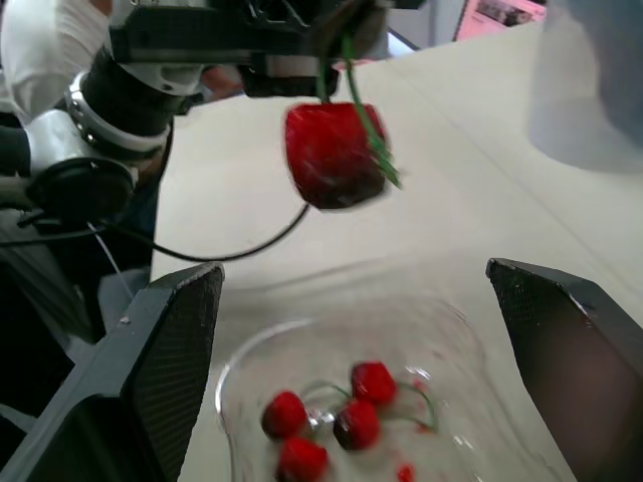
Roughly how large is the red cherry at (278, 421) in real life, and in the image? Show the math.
Real size ≈ 2.9 cm
Edges: (266, 434), (300, 400)
Size in pixels = √((300 - 266)² + (434 - 400)²) = 48 px
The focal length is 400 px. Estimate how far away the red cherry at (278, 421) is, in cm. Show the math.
Depth = focal length · real size / size in pixels = 400 · 2.9 / 48 = 24.2 cm
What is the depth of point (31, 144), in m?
0.259
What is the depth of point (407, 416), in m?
0.264
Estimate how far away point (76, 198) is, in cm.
26.6
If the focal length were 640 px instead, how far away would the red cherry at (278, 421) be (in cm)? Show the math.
Depth = focal length · real size / size in pixels = 640 · 2.9 / 48 = 38.7 cm
